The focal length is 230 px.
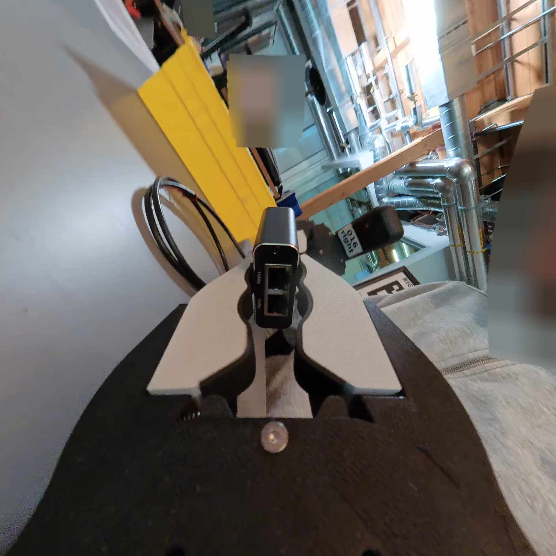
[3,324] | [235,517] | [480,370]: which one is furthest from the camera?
[480,370]

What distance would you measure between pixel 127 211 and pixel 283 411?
9.13 inches

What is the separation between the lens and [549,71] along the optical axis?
201.0 centimetres

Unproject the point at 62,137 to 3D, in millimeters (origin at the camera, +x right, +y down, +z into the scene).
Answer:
(-144, -94, 155)

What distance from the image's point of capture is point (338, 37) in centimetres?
367.9

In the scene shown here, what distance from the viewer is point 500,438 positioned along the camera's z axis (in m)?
0.20

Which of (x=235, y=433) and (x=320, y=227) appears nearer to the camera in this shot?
(x=235, y=433)

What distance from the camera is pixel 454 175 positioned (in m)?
2.25

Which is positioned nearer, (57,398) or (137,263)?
(57,398)

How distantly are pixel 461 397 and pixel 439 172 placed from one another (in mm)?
2920

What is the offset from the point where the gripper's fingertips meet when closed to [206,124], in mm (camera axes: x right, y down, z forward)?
(-107, -222, 208)

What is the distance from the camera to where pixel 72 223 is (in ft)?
0.43

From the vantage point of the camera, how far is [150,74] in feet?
1.52

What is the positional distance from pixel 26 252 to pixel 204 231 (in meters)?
0.23

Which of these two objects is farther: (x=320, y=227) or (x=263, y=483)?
(x=320, y=227)

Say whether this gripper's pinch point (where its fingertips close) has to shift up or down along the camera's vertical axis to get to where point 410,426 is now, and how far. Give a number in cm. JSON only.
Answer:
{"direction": "down", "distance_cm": 4.4}

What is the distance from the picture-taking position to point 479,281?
2672 millimetres

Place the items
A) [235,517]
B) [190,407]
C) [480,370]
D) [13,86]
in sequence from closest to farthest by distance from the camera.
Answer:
1. [235,517]
2. [190,407]
3. [13,86]
4. [480,370]

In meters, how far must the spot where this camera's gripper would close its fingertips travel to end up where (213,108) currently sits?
0.32

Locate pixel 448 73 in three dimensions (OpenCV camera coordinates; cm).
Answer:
(149.1, -178.4, 203.7)

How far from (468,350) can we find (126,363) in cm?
34.8

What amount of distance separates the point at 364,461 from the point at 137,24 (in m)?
3.59

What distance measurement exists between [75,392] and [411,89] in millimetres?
3475

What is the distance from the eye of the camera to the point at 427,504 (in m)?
0.04

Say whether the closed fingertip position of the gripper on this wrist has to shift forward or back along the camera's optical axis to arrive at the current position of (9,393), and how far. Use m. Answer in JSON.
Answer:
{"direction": "back", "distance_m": 0.068}

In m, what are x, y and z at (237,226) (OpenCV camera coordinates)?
(-0.075, -0.095, 0.428)

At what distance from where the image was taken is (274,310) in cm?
12.6
